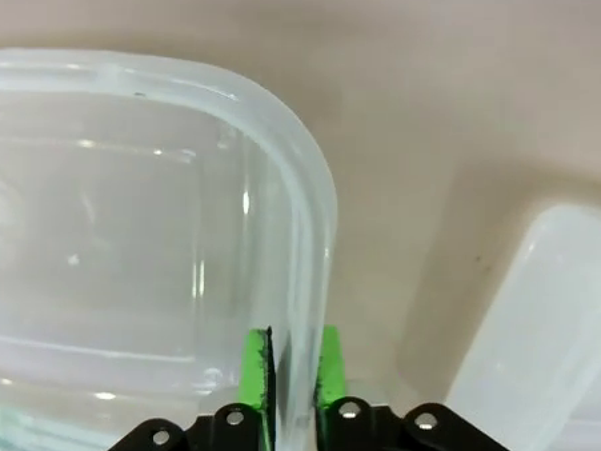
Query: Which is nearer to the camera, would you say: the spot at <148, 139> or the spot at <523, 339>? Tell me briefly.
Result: The spot at <148, 139>, I think.
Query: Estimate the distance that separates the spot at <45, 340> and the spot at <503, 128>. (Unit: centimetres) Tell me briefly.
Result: 24.2 cm
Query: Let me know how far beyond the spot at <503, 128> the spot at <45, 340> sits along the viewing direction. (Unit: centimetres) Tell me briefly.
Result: 3.5 cm behind.
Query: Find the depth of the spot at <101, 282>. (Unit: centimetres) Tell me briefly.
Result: It's 21.3 cm away.
